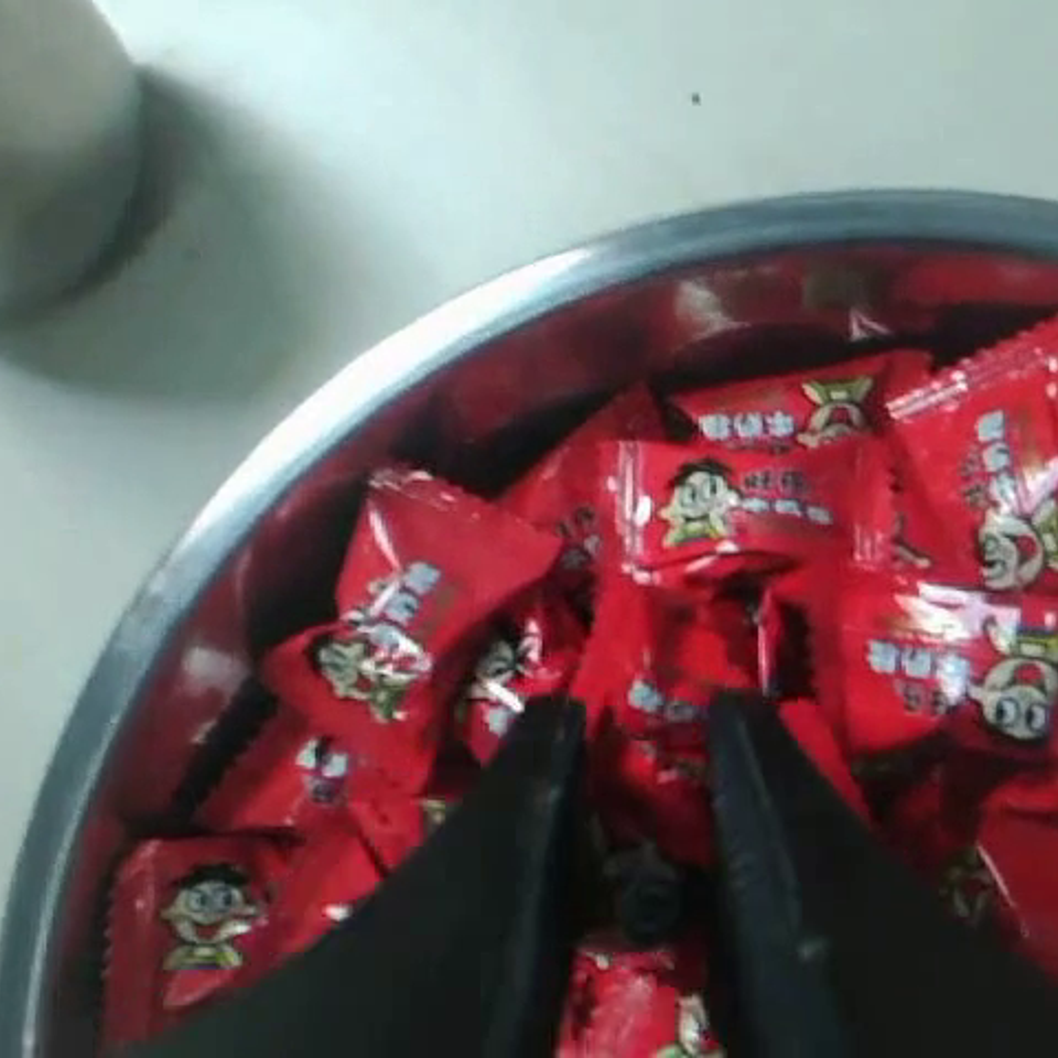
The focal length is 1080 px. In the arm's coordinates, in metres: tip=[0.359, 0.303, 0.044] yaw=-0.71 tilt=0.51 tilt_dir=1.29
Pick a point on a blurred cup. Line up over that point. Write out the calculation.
Blurred cup: at (27, 131)
Spot straight below the gripper: (685, 744)
Offset right in the image: about -0.099 m
Offset up in the image: about 0.086 m
Image right, in the arm's axes = (cos(yaw), sin(yaw)) = (cos(-0.71), sin(-0.71)) = (0.758, -0.652)
Image up, in the arm's axes = (-sin(yaw), cos(yaw)) = (0.652, 0.758)
Move = offset right * image right + offset up * image up = -0.099 * (0.758, -0.652) + 0.086 * (0.652, 0.758) = (-0.019, 0.130) m
Goal = tip + move = (0.359, 0.303) + (-0.019, 0.130) = (0.340, 0.433) m
Length of the move = sqrt((-0.019)^2 + 0.130^2) = 0.131 m
Lined up to begin with (within 0.02 m)? 0.131 >= 0.02, so no
